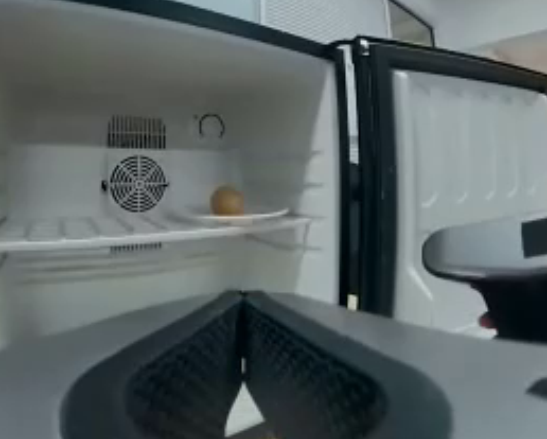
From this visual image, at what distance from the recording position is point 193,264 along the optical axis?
1.663ft

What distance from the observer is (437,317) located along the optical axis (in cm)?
39.8

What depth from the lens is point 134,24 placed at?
222mm

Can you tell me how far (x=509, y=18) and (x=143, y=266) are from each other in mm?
3097

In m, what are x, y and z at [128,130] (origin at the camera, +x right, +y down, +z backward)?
(-0.206, -0.121, -0.411)

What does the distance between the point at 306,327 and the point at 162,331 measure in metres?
0.04

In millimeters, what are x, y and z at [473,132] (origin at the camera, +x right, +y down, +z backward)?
(279, -107, -402)

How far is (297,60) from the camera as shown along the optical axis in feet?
1.12

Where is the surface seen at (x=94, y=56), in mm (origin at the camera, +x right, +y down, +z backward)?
(-183, -161, -264)

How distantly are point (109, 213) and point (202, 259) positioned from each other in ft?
0.55

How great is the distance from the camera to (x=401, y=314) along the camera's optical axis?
1.243 ft

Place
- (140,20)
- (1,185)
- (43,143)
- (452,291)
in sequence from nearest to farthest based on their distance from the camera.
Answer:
1. (140,20)
2. (1,185)
3. (43,143)
4. (452,291)

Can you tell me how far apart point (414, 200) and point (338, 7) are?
1634mm

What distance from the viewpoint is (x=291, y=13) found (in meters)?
1.31

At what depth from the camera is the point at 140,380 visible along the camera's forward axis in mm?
70

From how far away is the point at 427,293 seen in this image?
39.0cm

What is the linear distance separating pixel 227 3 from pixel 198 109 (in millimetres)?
927

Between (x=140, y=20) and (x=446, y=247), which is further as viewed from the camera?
(x=140, y=20)

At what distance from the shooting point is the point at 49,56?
24.5 centimetres

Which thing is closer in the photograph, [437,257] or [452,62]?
[437,257]

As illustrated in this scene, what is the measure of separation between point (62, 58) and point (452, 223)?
0.50 m

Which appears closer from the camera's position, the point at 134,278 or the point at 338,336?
the point at 338,336

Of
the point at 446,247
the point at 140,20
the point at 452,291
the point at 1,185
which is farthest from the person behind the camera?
the point at 452,291
